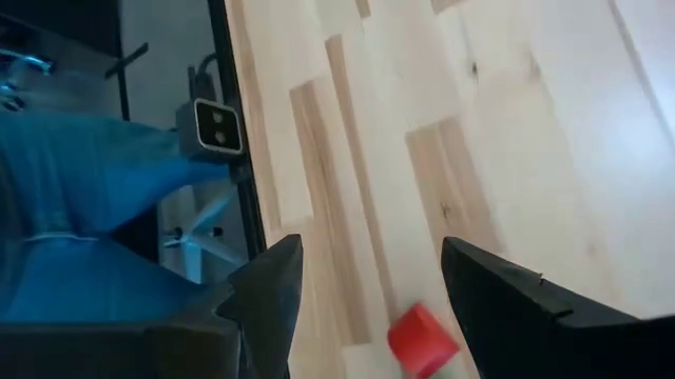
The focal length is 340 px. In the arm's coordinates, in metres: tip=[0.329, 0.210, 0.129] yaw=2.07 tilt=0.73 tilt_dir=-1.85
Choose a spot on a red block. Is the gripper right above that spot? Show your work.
Red block: pixel (423, 340)
Going straight down, the gripper lands at: (466, 243)
Offset right in the image ≈ -0.024 m
Offset up in the image ≈ -0.058 m
Image right, in the arm's axes = (cos(yaw), sin(yaw)) = (cos(2.07), sin(2.07)) = (-0.479, 0.878)
Image up, in the arm's axes = (-sin(yaw), cos(yaw)) = (-0.878, -0.479)
Move = offset right × image right + offset up × image up = -0.024 × (-0.479, 0.878) + (-0.058) × (-0.878, -0.479) = (0.062, 0.007) m
New position = tip + move = (0.329, 0.210) + (0.062, 0.007) = (0.391, 0.217) m
Length of the move = √(0.062² + 0.007²) = 0.062 m
Lined up (within 0.02 m)? 0.062 ≥ 0.02, so no
